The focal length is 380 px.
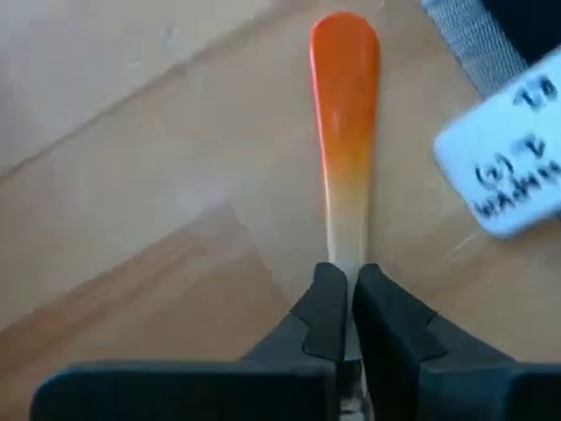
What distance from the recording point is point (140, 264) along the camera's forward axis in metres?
0.119

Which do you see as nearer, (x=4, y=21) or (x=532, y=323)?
(x=532, y=323)

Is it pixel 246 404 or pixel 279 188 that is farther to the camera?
pixel 279 188

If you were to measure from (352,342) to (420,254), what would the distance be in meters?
0.033

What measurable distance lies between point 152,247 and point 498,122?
4.24 inches

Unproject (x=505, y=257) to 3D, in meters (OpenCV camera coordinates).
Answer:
(0.066, 0.014, 0.105)

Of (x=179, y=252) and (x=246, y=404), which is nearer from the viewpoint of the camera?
(x=246, y=404)

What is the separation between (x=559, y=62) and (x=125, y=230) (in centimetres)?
13.0

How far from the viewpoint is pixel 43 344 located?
121 mm

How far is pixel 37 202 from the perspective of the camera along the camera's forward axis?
125 millimetres

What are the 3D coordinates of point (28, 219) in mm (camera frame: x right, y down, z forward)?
(-79, 3, 125)

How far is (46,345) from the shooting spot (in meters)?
0.120

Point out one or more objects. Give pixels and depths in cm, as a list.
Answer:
- white label (554,132): 9.3 cm
- orange-handled knife (344,117): 11.1 cm

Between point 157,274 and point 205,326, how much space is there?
2.2cm

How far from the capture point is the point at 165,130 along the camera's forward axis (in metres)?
0.122

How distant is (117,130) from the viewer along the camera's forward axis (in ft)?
0.406

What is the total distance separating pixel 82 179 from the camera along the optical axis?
0.406 feet

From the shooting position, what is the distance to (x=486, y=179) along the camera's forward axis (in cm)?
10.4
